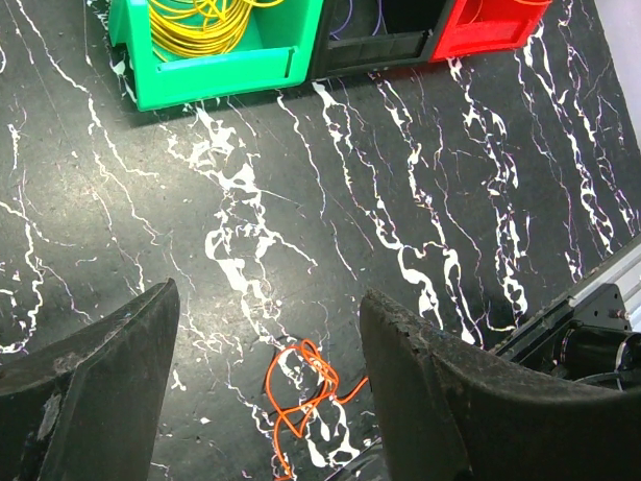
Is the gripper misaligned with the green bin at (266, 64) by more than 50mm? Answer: no
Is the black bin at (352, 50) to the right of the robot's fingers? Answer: yes
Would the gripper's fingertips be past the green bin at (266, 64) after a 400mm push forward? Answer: yes
